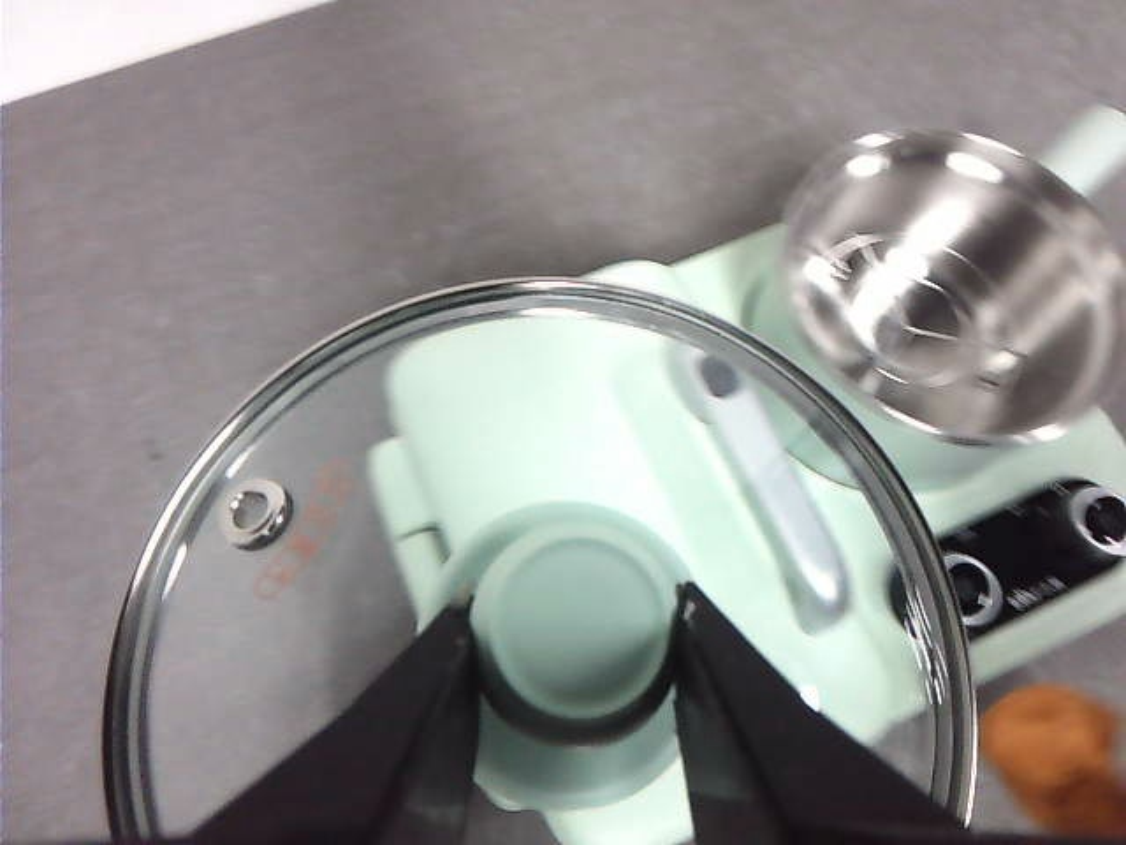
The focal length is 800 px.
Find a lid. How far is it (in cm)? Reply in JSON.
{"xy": [546, 453], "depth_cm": 38.1}
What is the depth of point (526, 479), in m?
0.38
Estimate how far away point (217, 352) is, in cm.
48.9
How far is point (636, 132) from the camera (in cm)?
55.2
